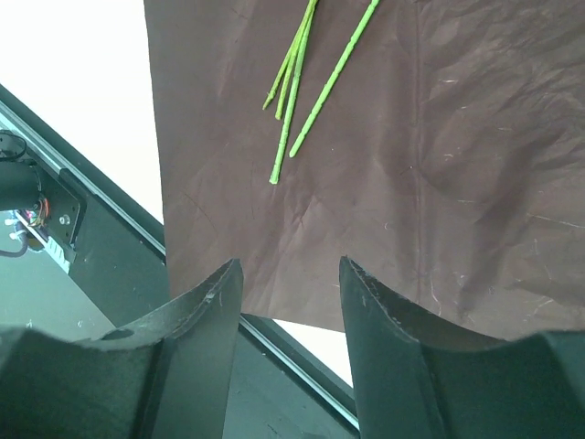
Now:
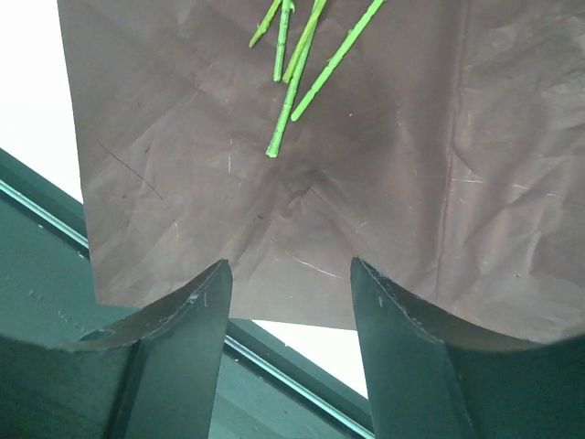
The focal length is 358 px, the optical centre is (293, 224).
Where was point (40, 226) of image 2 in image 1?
[141, 242]
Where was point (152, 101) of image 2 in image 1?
[202, 150]
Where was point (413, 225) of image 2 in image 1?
[391, 239]
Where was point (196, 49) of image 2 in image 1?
[228, 112]
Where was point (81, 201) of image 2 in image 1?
[163, 222]
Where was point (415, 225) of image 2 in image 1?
[393, 239]
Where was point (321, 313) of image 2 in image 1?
[322, 315]
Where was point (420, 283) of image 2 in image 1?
[403, 291]
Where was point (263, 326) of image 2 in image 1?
[281, 325]
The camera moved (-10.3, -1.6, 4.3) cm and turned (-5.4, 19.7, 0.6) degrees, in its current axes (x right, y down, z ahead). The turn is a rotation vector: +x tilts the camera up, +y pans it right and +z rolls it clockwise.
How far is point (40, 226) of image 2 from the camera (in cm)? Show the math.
Same point in image 1: (141, 242)
Lens distortion: small
Without the rotation = (141, 242) rotated by (5.4, -19.7, -0.6) degrees = (-37, 211)
Parallax in x = -37 - 40 = -77 px
Pixels from centre = -37 - 293 = -330 px
Depth = (focal length * move right - pixels from centre * move ahead) / parallax = (358 * (-10.3) - (-330) * 4.3) / (-77) = (-3687.4 - (-1419)) / (-77) = -2268.4 / (-77) = 29.5 cm
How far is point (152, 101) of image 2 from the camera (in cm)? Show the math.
Same point in image 1: (202, 150)
Lens distortion: small
Without the rotation = (202, 150) rotated by (5.4, -19.7, -0.6) degrees = (46, 99)
Parallax in x = 46 - 152 = -106 px
Pixels from centre = 46 - 293 = -247 px
Depth = (focal length * move right - pixels from centre * move ahead) / parallax = (358 * (-10.3) - (-247) * 4.3) / (-106) = (-3687.4 - (-1062.1)) / (-106) = -2625.3 / (-106) = 24.8 cm
